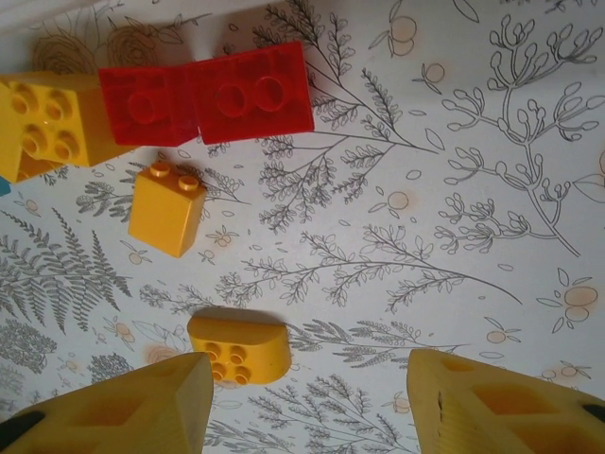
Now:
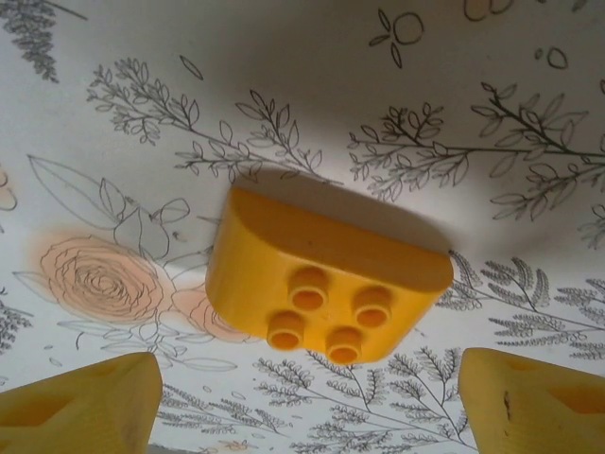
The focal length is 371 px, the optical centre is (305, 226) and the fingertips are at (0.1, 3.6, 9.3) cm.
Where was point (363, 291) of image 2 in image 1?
[232, 349]
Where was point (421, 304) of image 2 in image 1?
[268, 351]
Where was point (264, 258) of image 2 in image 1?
[195, 343]
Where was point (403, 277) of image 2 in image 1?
[243, 339]
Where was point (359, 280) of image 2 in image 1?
[227, 344]
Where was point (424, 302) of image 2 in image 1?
[272, 349]
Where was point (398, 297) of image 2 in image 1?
[246, 349]
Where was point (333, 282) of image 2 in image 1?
[219, 347]
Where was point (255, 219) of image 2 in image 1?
[194, 328]
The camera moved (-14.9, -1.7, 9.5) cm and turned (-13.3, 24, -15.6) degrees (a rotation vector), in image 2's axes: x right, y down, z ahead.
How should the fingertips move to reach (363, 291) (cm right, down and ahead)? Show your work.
In image 1: (232, 349)
Lens distortion: small
Without the rotation = (232, 349) rotated by (13.3, -24, 15.6) degrees = (28, 223)
Disparity in x = 28 − 363 = -335 px
Pixels from centre = 28 − 305 = -277 px
Depth = (focal length × move right − pixels from centre × move ahead) ÷ disparity = (371 × (-14.9) − (-277) × 9.5) ÷ (-335) = (-5527.9 − (-2631.5)) ÷ (-335) = -2896.4 ÷ (-335) = 8.6 cm
Right of the camera = (x − centre x) × depth ÷ focal length = (363 − 305) × 8.6 ÷ 371 = 1.3 cm
Down from the camera = (y − centre y) × depth ÷ focal length = (291 − 226) × 8.6 ÷ 371 = 1.5 cm
From the fingertips = (right, down, depth) − fingertips = (1.3, 1.5, 8.6) − (0.1, 3.6, 9.3) = (1.2, -2.1, -0.7) cm
Would the fingertips close on that exact spot? no
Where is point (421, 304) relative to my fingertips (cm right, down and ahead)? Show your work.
In image 1: (268, 351)
Lens distortion: small
Without the rotation = (268, 351) rotated by (13.3, -24, 15.6) degrees = (75, 234)
Disparity in x = 75 − 421 = -346 px
Pixels from centre = 75 − 305 = -230 px
Depth = (focal length × move right − pixels from centre × move ahead) ÷ disparity = (371 × (-14.9) − (-230) × 9.5) ÷ (-346) = (-5527.9 − (-2185)) ÷ (-346) = -3342.9 ÷ (-346) = 9.7 cm
Right of the camera = (x − centre x) × depth ÷ focal length = (421 − 305) × 9.7 ÷ 371 = 3.0 cm
Down from the camera = (y − centre y) × depth ÷ focal length = (304 − 226) × 9.7 ÷ 371 = 2.0 cm
From the fingertips = (right, down, depth) − fingertips = (3.0, 2.0, 9.7) − (0.1, 3.6, 9.3) = (2.9, -1.6, 0.4) cm
Would the fingertips close on that exact spot? maybe
